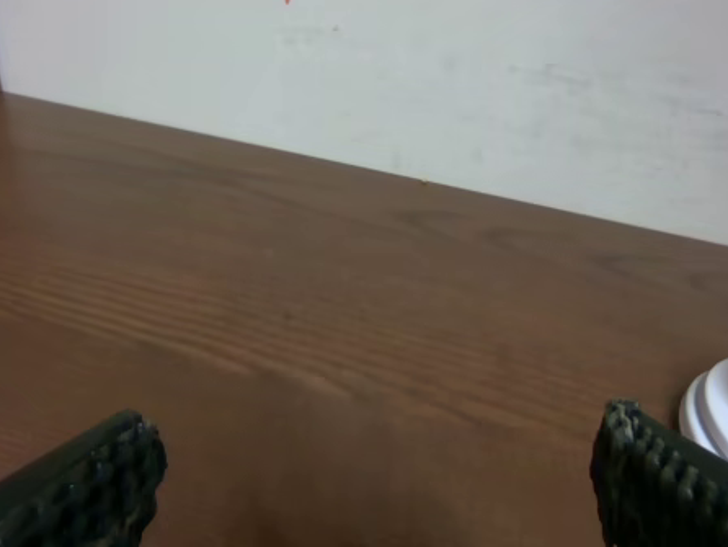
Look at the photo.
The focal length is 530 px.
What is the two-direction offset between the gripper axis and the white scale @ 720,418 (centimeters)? 20.0 cm right, 15.0 cm down
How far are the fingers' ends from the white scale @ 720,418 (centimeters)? 29.9 cm
